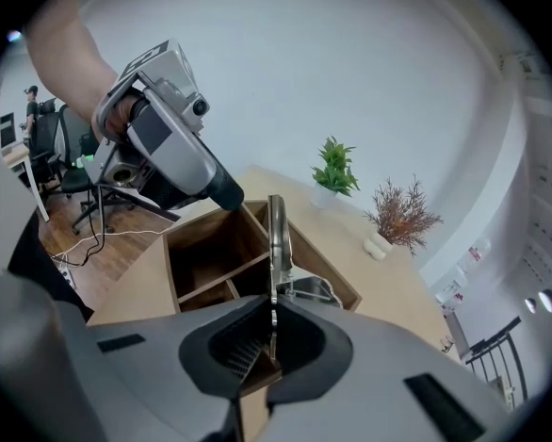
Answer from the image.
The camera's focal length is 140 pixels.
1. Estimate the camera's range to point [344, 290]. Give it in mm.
That's 137 mm.
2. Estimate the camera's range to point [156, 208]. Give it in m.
It's about 1.167 m away.
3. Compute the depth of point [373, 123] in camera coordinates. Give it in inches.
Roughly 25.1 in.
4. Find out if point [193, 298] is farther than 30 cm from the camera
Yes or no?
No
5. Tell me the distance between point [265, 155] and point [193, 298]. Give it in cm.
It's about 84.9 cm.
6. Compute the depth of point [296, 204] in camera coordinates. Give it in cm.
Close to 56.9 cm.
